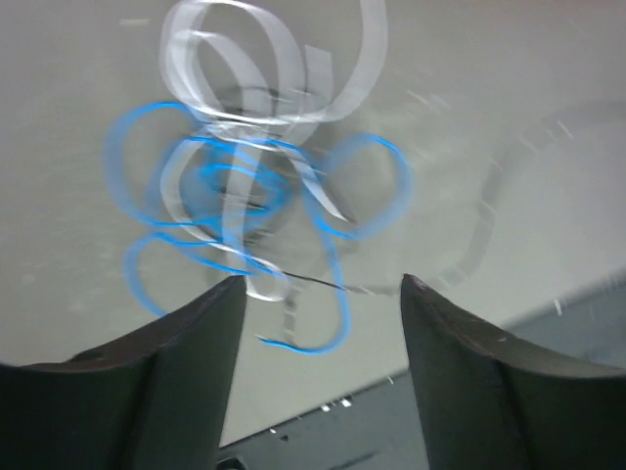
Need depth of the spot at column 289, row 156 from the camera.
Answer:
Roughly 9.4 inches.
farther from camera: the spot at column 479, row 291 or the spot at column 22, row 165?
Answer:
the spot at column 479, row 291
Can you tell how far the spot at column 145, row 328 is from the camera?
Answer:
Roughly 3.7 inches.
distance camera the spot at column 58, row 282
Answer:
Depth: 9.4 inches.
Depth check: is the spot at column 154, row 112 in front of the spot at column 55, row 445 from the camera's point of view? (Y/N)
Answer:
N.
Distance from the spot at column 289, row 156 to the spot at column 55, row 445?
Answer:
Somewhere around 8.0 inches.
